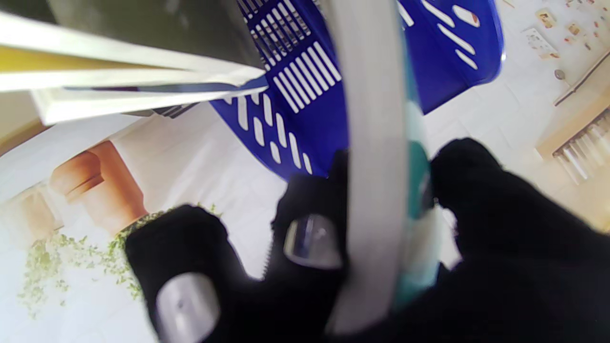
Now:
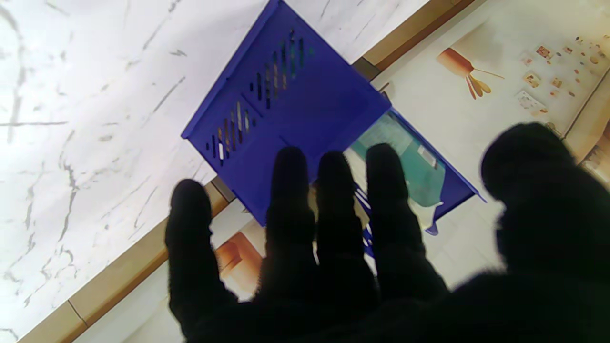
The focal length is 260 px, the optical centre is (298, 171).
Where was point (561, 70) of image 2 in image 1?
[580, 17]
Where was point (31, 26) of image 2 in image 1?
out of view
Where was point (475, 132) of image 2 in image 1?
hidden
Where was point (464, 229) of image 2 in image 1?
hidden
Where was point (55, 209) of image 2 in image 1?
out of view
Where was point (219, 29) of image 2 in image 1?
out of view
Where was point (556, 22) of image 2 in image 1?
out of view
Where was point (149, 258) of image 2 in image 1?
out of view
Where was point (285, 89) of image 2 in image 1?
out of view
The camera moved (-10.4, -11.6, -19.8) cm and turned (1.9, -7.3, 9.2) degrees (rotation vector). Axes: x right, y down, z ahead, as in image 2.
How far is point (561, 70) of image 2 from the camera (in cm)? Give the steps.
In image 1: (580, 17)
Lens distortion: too large to triangulate
Estimated depth ≈ 59.4 cm
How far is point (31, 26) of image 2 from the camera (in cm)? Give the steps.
In image 1: out of view, so can't triangulate
Estimated depth ≈ 11.2 cm
